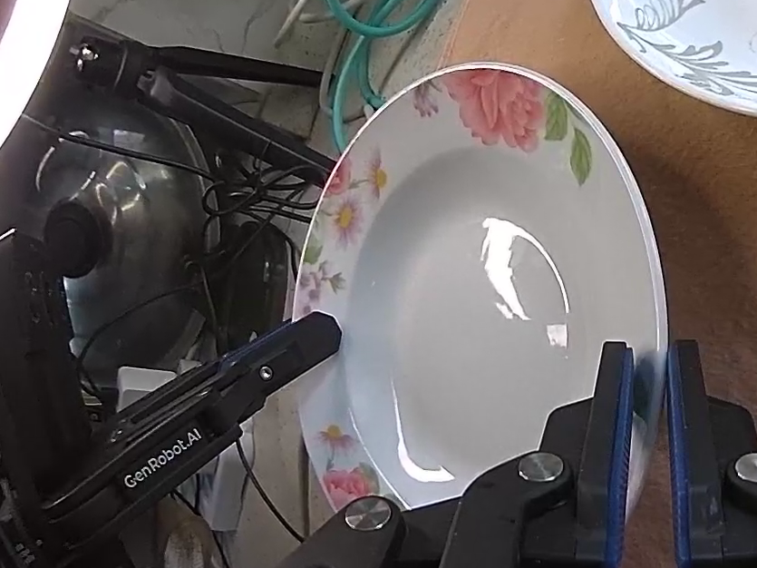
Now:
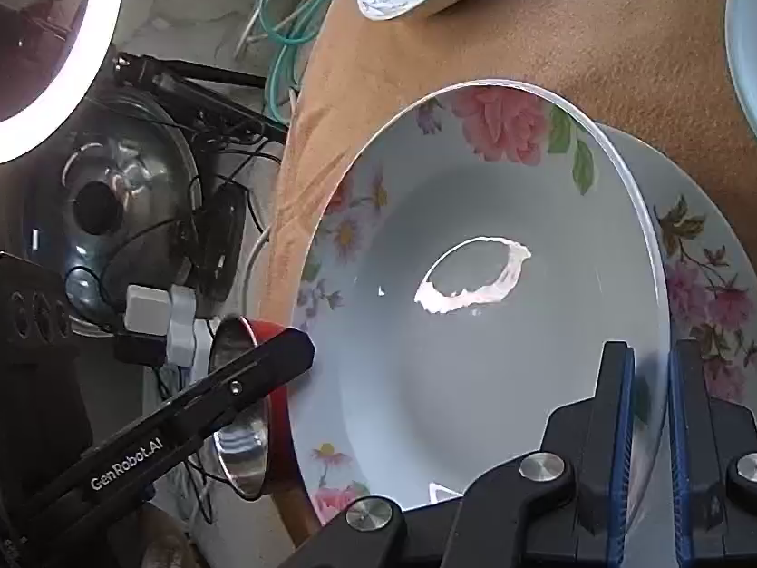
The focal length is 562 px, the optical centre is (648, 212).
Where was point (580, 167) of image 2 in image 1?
moved
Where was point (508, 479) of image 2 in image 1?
on the gripper
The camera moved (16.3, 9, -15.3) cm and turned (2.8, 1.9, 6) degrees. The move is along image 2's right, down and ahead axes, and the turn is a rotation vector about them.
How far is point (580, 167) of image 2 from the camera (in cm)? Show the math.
Same point in image 1: it moved, so can't triangulate
Depth: about 15.1 cm
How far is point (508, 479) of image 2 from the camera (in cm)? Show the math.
Same point in image 1: it moves with the camera, so can't triangulate
Depth: about 7.4 cm
